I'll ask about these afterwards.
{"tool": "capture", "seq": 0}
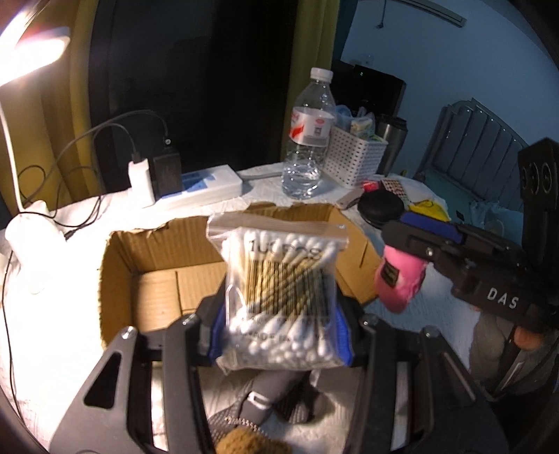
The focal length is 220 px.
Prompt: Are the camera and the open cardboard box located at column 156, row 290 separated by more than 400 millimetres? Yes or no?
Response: No.

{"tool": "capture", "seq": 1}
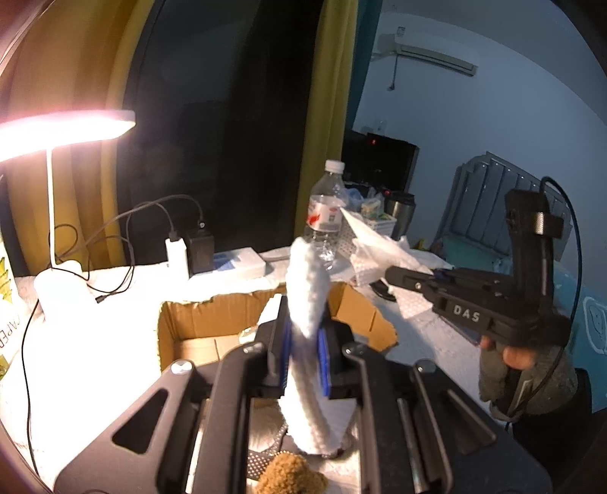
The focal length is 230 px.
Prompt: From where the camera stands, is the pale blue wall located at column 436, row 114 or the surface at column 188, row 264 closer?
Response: The surface at column 188, row 264.

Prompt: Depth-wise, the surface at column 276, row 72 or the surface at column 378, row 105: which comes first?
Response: The surface at column 276, row 72.

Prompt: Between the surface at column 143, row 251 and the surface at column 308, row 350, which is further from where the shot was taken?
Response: The surface at column 143, row 251.

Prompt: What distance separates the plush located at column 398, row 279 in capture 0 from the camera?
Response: Approx. 131 millimetres.

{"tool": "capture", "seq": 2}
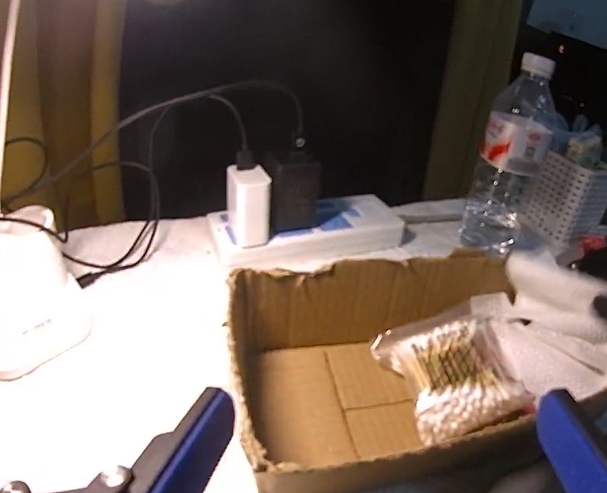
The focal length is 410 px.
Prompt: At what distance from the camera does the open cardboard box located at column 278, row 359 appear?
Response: Approx. 262 millimetres.

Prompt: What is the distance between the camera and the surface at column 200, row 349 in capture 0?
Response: Approx. 64 millimetres.

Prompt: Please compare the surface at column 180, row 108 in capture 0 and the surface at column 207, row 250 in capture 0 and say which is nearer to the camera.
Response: The surface at column 207, row 250 in capture 0.

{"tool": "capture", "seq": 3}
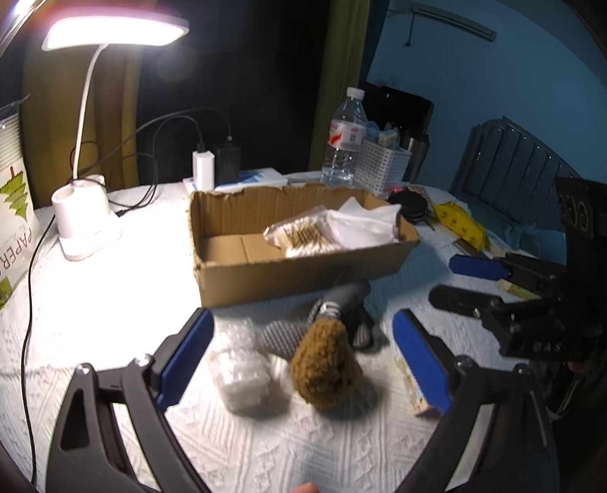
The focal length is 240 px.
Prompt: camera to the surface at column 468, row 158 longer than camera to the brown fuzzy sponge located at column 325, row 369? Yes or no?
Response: Yes.

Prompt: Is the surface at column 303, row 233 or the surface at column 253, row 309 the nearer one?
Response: The surface at column 253, row 309.

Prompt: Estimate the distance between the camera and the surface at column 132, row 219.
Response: Approx. 295 millimetres.

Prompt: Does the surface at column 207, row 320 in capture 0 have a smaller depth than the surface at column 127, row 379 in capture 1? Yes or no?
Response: Yes.

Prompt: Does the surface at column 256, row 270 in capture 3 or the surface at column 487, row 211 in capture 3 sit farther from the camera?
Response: The surface at column 487, row 211 in capture 3.

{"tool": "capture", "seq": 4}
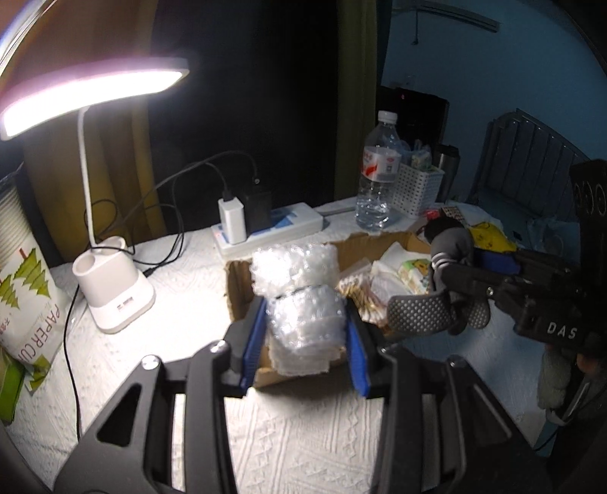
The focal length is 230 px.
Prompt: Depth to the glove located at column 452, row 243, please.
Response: Approx. 145 millimetres.

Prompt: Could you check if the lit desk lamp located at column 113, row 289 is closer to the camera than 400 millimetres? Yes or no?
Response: Yes.

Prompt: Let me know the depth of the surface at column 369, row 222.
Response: Approx. 428 millimetres.

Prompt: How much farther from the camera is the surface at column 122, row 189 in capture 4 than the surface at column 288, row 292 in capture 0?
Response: 274 millimetres.

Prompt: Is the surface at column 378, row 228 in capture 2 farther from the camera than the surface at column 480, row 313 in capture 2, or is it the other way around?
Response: The surface at column 378, row 228 in capture 2.

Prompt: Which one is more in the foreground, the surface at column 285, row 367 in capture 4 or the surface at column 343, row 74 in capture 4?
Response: The surface at column 285, row 367 in capture 4.

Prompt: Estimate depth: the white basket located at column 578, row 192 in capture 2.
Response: Approx. 404 millimetres.

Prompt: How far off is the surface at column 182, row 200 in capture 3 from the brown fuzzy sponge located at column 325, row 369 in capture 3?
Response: Approx. 349 millimetres.

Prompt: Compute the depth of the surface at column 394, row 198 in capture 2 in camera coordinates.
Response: Approx. 1097 millimetres.

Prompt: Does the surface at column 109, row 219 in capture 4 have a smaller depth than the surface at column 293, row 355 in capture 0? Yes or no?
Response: No.

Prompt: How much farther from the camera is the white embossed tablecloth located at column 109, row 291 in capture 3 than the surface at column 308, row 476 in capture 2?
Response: 45 millimetres.

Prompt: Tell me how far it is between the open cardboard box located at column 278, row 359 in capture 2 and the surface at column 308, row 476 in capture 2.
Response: Approx. 119 millimetres.

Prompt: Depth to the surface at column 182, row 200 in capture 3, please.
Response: Approx. 361 millimetres.

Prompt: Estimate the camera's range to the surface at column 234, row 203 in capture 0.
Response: Approx. 340 millimetres.

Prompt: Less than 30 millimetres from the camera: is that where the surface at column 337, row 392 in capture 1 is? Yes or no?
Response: No.

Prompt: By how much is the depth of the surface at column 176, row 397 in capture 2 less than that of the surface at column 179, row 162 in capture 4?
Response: 370 millimetres.

